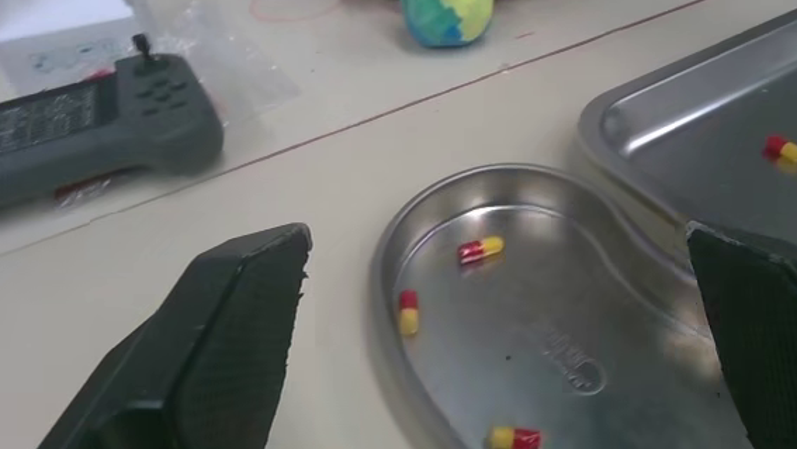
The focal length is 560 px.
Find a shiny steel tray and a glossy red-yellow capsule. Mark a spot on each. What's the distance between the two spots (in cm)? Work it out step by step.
Shiny steel tray: at (572, 337), depth ≈ 21.2 cm
Glossy red-yellow capsule: at (516, 442), depth ≈ 17.7 cm
Difference across the image ≈ 3.6 cm
Depth difference = 21.2 − 17.7 = 3.5 cm
Straight-line distance = √(difference across the image² + depth difference²) = √(3.6² + 3.5²) = 5.0 cm
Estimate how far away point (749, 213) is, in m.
0.26
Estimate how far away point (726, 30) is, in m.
0.39
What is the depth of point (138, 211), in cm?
28.0
